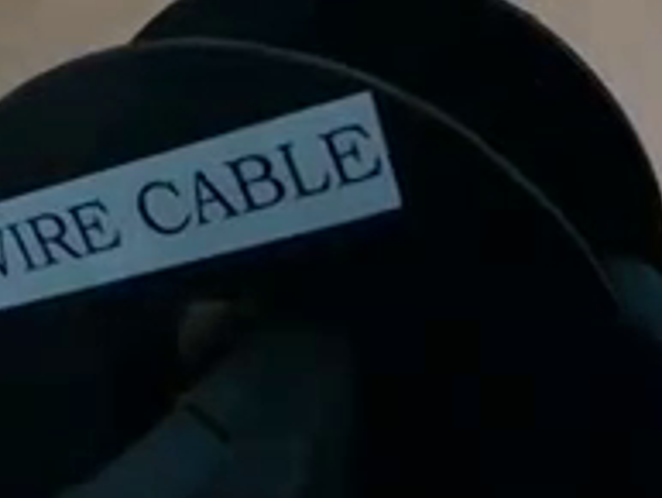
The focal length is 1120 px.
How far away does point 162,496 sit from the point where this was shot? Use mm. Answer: ~65 mm.
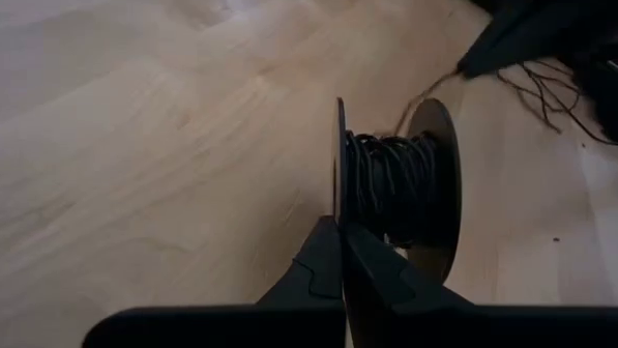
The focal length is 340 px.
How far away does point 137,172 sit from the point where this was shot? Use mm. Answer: ~133 mm.
